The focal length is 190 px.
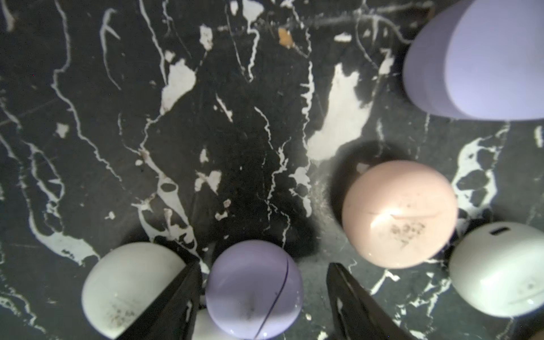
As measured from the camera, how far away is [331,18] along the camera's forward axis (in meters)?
0.08

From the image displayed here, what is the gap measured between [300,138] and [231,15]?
0.06 m

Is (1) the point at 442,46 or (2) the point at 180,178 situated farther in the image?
(2) the point at 180,178

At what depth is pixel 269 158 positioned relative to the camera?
0.304 ft

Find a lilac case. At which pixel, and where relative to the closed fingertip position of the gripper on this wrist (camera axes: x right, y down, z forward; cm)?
(254, 289), offset (-0.5, 0.4, -0.6)

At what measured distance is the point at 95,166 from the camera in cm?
9.0

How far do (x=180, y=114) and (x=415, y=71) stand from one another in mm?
98

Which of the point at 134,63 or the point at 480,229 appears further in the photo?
the point at 480,229

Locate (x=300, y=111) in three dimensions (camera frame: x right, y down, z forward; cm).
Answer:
(1.6, -2.4, 8.8)

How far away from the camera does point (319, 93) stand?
0.09m

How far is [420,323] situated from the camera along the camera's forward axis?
0.13 metres

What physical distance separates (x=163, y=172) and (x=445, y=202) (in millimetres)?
127

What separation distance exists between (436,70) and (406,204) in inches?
1.89

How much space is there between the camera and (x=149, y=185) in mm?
94

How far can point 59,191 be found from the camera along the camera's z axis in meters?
0.09

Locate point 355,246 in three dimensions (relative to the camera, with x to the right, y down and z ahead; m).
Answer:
(0.043, 0.036, 0.090)

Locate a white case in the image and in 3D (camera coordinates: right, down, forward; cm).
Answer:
[129, 285], at (-6.2, 5.0, 8.6)

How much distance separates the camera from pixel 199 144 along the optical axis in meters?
0.09
